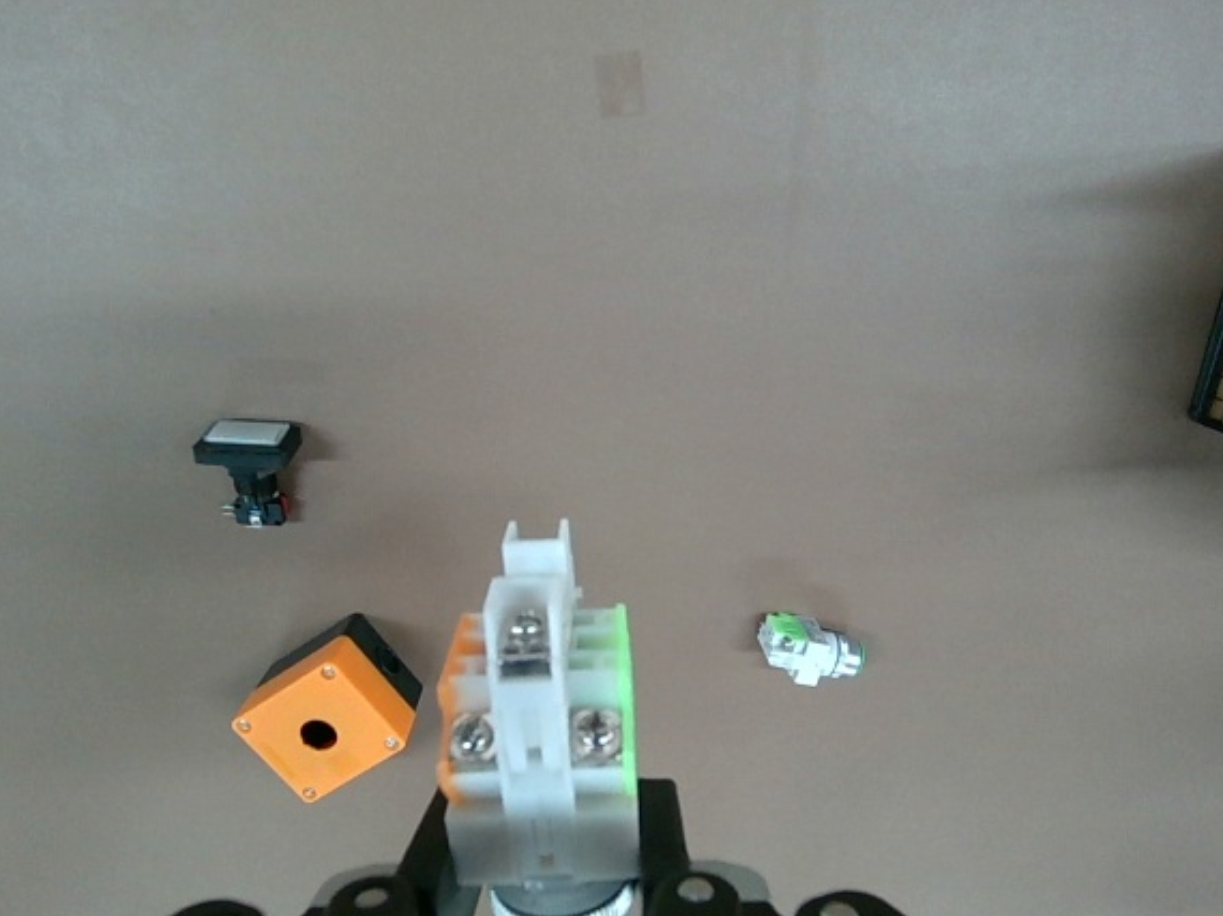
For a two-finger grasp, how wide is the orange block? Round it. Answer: 9 cm.
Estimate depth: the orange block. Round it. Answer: 48 cm.
